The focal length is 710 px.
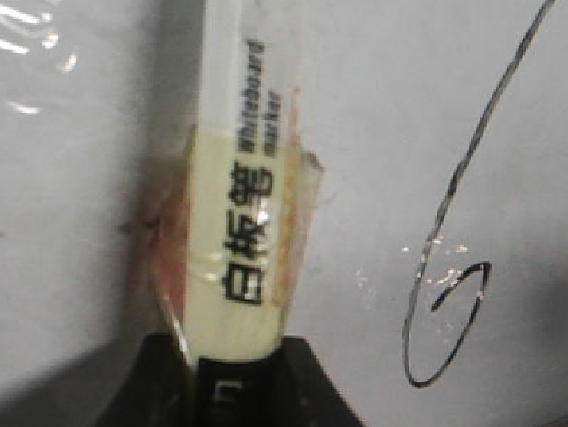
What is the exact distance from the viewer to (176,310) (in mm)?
97

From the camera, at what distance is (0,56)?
86 mm

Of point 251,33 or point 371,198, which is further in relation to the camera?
point 371,198

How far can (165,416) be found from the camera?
0.088m

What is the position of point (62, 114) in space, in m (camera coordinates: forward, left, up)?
(0.094, 0.030, 0.013)

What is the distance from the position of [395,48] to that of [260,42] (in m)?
0.046

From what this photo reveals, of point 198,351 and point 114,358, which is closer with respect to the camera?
point 198,351

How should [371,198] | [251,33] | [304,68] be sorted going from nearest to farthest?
1. [251,33]
2. [304,68]
3. [371,198]

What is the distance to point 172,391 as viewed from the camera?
0.094 meters

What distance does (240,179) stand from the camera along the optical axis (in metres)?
0.091

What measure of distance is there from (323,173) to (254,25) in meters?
0.044

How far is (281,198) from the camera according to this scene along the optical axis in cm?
9.3

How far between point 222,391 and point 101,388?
3.1 cm

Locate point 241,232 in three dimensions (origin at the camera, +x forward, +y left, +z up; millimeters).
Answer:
(92, 6, -3)

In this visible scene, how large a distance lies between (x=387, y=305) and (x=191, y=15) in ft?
0.272

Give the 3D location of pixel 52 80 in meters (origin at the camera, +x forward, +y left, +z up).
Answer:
(0.091, 0.030, 0.017)

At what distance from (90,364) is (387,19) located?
0.248 feet

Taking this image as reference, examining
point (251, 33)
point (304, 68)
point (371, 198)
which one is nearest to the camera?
point (251, 33)

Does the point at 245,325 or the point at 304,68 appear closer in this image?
the point at 245,325

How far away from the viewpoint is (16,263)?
0.321ft

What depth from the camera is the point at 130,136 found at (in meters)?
0.101

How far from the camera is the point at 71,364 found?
11.0cm

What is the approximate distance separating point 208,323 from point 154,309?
0.024 meters
